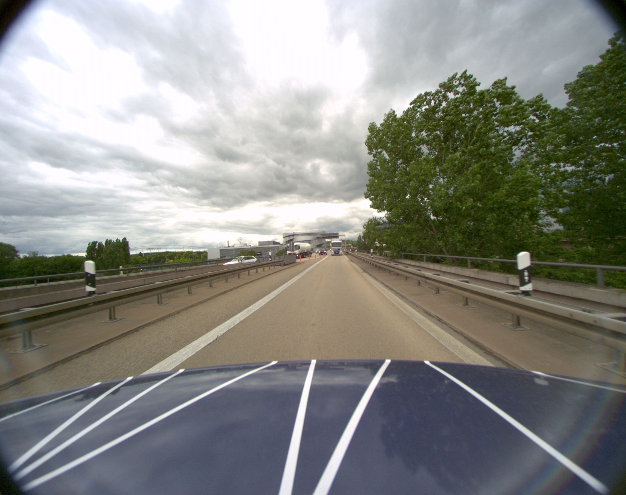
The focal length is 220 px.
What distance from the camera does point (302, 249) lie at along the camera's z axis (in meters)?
46.4

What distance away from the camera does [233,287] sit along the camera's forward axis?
9291mm

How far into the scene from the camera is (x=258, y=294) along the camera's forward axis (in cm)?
816

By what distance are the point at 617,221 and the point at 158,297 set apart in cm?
2623

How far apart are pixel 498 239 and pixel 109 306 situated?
13103mm

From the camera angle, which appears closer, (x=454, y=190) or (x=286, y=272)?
(x=454, y=190)

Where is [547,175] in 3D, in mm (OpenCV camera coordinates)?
(10953, -3472, 10336)

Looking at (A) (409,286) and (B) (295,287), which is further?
(B) (295,287)

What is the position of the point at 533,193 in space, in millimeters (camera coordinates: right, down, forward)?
(8508, -2191, 8536)

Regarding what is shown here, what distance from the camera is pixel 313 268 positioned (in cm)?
1880

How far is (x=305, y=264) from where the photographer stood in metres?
23.0

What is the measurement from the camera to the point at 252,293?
8.40 m

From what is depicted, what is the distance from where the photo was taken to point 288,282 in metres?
11.1

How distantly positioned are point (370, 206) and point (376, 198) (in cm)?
82

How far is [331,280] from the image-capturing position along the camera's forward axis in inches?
435

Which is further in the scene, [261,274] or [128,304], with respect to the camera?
[261,274]

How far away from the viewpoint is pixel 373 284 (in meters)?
9.70

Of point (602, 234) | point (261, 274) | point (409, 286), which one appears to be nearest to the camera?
point (409, 286)

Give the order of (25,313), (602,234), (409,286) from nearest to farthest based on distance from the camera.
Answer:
(25,313)
(409,286)
(602,234)

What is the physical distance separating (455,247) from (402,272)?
15.8ft

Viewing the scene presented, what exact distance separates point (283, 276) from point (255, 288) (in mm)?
4040

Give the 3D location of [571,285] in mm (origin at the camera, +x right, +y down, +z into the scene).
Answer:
(16425, 2243, 14030)

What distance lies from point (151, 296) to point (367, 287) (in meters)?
7.16
